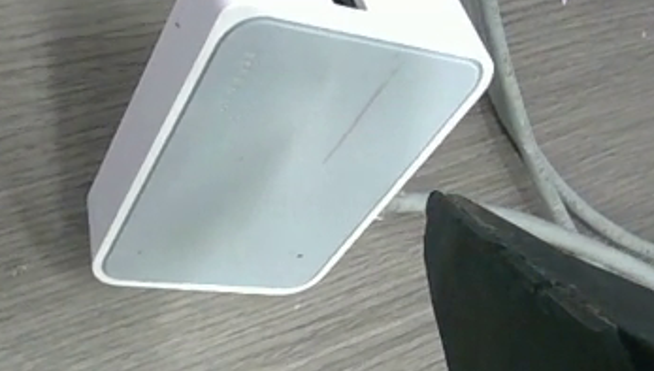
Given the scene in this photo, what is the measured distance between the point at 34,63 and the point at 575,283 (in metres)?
0.167

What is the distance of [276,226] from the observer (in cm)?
20.8

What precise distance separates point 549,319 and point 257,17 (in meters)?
0.081

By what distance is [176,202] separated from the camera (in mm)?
191

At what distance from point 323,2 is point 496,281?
0.072m

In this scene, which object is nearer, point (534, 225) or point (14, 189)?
point (14, 189)

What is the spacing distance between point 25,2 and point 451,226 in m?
0.144

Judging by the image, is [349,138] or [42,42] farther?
[42,42]

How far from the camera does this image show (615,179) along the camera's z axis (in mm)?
354

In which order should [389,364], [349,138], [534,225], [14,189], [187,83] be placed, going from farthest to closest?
[534,225]
[389,364]
[14,189]
[349,138]
[187,83]

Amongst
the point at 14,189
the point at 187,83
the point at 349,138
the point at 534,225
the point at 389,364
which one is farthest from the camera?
the point at 534,225

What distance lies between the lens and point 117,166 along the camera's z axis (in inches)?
7.56

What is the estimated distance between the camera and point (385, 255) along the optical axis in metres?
0.290

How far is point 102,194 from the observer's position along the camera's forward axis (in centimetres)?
19.9

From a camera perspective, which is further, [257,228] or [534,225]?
[534,225]

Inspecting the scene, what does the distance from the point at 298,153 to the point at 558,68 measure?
18.0cm

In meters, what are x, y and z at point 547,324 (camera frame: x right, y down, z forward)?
(0.025, 0.016, 0.102)

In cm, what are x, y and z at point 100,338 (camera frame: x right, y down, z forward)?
(-6.6, 4.4, 23.3)

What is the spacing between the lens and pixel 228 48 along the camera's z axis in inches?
6.21

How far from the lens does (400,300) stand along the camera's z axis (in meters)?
0.293

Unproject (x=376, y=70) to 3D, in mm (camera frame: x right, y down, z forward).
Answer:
(10, -25, 174)

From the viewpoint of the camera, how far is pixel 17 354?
22.0cm

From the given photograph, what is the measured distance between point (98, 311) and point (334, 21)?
11.9 cm
